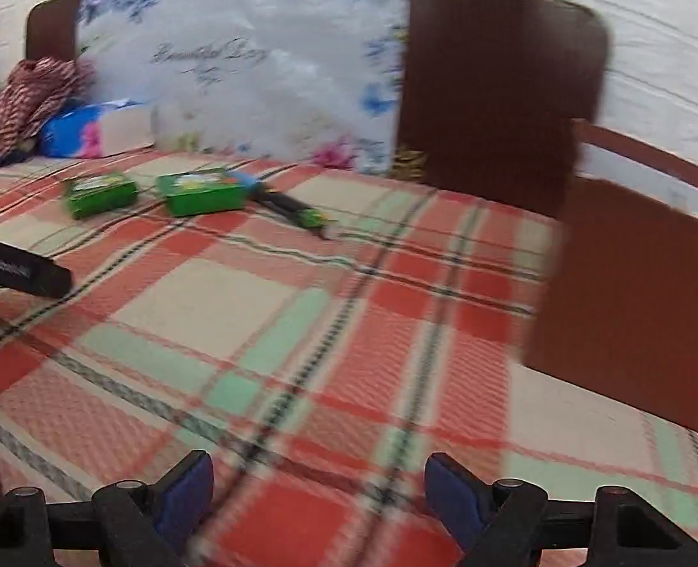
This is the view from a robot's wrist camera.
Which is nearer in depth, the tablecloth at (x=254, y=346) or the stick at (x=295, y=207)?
tablecloth
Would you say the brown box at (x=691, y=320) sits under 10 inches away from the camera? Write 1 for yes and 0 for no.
1
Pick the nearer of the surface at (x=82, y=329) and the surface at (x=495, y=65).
surface at (x=82, y=329)
